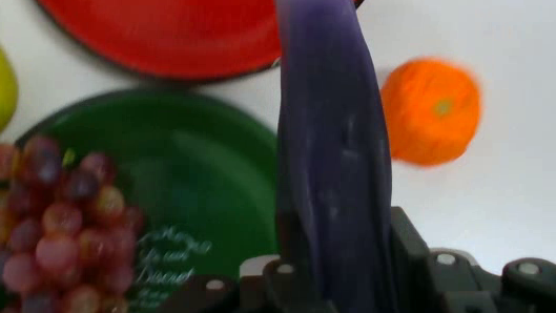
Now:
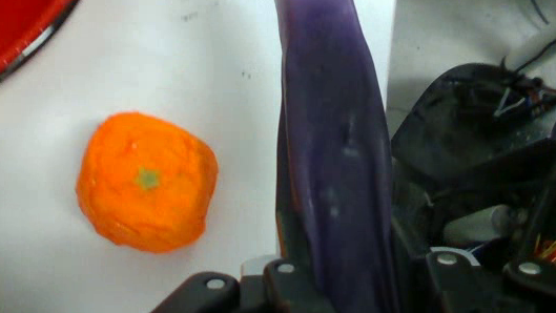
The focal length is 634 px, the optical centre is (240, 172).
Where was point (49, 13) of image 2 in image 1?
out of view
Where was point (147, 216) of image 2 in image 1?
[441, 135]
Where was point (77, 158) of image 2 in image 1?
hidden
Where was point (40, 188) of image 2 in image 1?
hidden
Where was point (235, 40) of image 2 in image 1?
[482, 4]
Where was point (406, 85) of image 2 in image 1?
hidden
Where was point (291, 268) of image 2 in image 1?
on the gripper
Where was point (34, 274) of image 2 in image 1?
hidden
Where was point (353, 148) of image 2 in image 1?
moved
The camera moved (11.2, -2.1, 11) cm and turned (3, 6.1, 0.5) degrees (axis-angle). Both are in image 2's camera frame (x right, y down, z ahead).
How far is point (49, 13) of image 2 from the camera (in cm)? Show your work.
In image 1: out of view, so can't triangulate
Depth by eye ≈ 27.4 cm
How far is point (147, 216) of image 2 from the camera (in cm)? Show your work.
In image 1: (441, 135)
Lens distortion: small
Corrected for the turn = (441, 135) rotated by (-3, -6.1, -0.5) degrees = (368, 167)
Disparity in x = 368 − 147 = 221 px
Pixels from centre = 368 − 240 = 128 px
Depth = (focal length × move right − pixels from centre × move ahead) ÷ disparity = (634 × 11.2 − 128 × 11) ÷ 221 = (7100.8 − 1408) ÷ 221 = 5692.8 ÷ 221 = 25.8 cm
